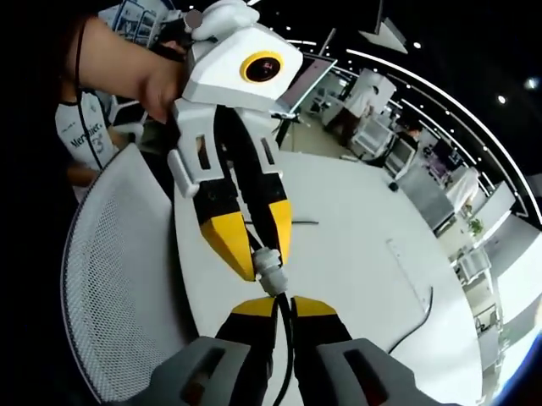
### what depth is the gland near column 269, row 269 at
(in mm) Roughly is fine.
108 millimeters

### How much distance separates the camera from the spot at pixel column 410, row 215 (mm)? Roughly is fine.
757 millimeters

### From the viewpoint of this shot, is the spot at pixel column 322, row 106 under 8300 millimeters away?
yes

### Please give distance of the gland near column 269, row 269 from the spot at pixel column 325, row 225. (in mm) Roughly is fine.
366 millimeters

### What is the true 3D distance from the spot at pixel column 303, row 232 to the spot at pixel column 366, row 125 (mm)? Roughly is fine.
2648 millimeters

